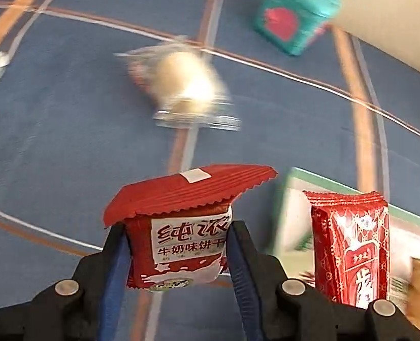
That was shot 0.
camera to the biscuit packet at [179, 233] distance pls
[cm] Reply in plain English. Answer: 10.4 cm from the camera.
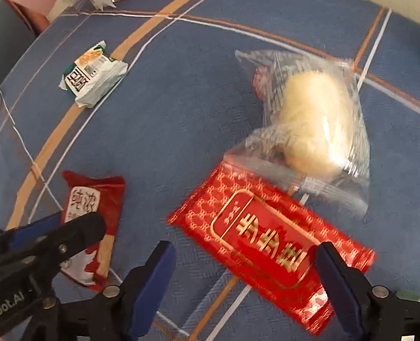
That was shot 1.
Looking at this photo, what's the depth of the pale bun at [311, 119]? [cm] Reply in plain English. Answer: 9.8 cm from the camera.
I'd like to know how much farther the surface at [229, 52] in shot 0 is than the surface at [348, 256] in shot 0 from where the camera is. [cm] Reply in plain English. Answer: Approximately 21.0 cm.
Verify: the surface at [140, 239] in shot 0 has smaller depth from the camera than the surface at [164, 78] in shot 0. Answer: Yes
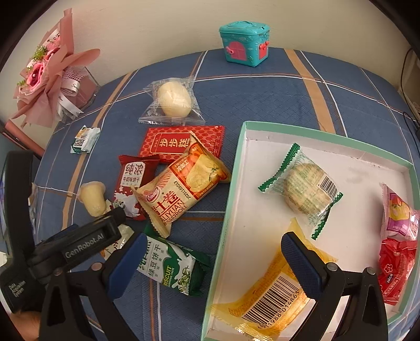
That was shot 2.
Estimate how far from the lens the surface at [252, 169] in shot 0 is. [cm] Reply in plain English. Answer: About 11.6 cm from the camera.
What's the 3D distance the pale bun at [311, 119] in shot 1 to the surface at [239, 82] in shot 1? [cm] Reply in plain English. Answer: Around 8.9 cm, point to point.
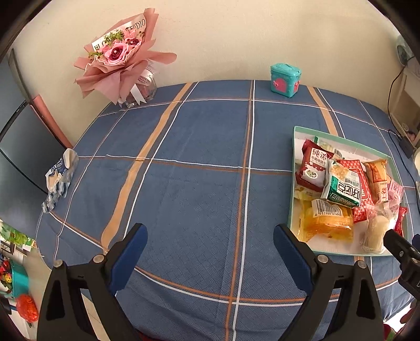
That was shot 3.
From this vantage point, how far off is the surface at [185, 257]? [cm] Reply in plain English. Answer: 21.2 cm or so.
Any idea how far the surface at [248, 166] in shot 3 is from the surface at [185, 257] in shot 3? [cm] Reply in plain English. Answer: Best guess: 18.2 cm.
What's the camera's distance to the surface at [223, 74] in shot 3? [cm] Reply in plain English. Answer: Approximately 50.2 cm.
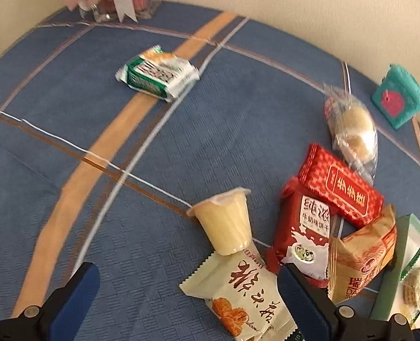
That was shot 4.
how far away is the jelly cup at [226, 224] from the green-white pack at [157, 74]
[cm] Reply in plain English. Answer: My estimate is 15.9 cm.
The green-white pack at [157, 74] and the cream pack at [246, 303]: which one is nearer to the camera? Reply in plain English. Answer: The cream pack.
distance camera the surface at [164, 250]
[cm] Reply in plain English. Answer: Close to 15.5 cm.
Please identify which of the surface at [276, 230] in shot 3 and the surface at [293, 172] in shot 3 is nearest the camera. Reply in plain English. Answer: It looks like the surface at [276, 230] in shot 3 is nearer.
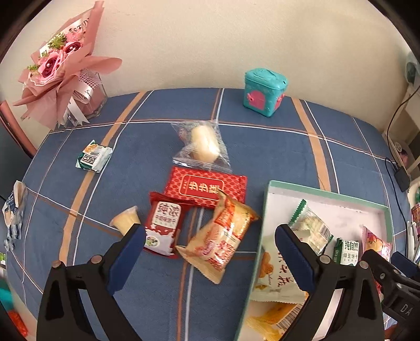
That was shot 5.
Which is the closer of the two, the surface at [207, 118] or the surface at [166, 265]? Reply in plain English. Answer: The surface at [166, 265], by the look of it.
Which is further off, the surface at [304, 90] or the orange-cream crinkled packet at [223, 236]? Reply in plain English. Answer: The more distant is the surface at [304, 90].
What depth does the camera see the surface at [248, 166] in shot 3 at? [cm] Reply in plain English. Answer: 27.9 cm or so.
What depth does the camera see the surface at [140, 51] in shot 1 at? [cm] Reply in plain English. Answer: 22.0 cm, roughly.
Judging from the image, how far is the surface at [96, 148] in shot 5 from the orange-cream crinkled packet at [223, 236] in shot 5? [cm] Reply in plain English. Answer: Roughly 28.3 cm in a straight line.
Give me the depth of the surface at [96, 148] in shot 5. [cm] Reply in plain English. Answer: 25.6 cm from the camera.
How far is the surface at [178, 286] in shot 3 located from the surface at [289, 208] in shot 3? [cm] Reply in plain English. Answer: Looks like 19.9 cm.
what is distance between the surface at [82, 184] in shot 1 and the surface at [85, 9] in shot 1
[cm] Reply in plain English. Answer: My estimate is 41.5 cm.
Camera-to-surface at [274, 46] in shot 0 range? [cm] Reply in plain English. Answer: 36.2 cm from the camera.
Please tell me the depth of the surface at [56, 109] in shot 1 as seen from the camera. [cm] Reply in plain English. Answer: Depth: 23.0 cm.
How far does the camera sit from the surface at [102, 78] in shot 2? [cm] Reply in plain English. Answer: That's 36.7 cm.
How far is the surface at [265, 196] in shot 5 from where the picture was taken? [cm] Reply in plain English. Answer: I'd say 20.1 cm.
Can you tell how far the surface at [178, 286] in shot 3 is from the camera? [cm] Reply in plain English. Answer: About 18.7 cm from the camera.
